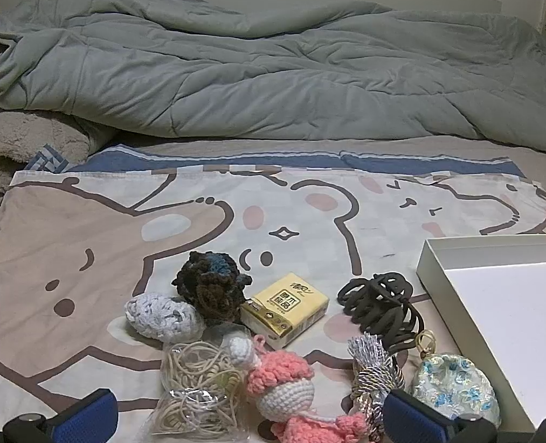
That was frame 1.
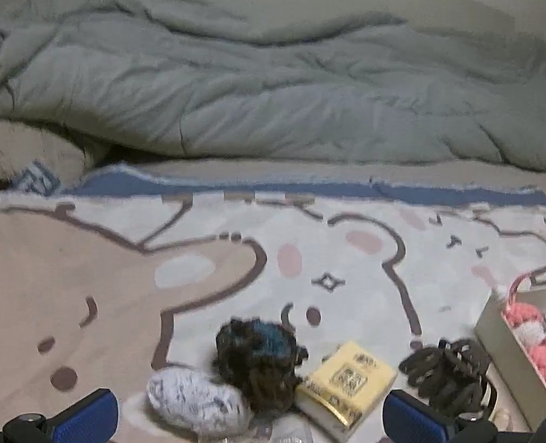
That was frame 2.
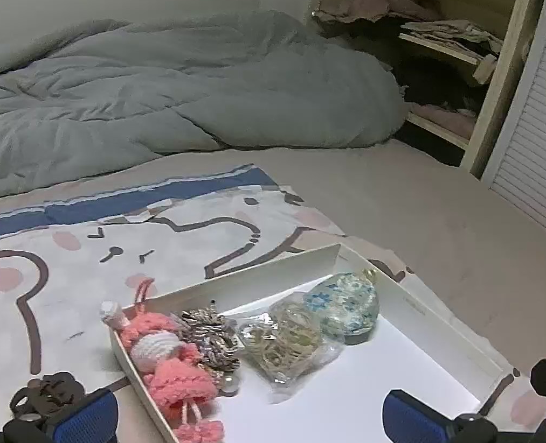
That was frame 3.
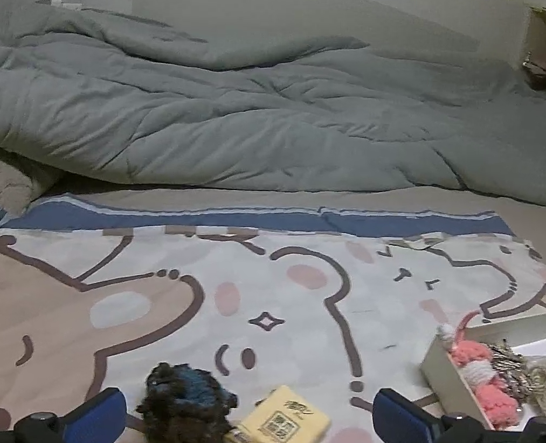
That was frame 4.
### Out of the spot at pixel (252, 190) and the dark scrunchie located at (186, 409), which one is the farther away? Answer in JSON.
{"result": "spot at pixel (252, 190)"}

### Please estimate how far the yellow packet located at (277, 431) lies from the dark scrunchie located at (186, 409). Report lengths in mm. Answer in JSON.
{"result_mm": 76}

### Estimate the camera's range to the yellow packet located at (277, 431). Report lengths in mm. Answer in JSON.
{"result_mm": 269}

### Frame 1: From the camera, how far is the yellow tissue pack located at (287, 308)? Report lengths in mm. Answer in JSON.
{"result_mm": 373}

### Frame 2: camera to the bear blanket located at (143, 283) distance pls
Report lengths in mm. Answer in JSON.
{"result_mm": 398}

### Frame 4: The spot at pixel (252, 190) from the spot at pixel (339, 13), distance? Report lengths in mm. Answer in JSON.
{"result_mm": 757}

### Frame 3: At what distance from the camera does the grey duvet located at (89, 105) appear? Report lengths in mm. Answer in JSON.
{"result_mm": 706}

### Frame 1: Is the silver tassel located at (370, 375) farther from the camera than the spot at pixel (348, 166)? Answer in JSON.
{"result": false}

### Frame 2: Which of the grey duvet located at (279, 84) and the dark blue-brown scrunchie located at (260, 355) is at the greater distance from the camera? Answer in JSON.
{"result": "grey duvet"}

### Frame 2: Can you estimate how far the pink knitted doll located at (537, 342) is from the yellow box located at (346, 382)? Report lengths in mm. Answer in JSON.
{"result_mm": 210}

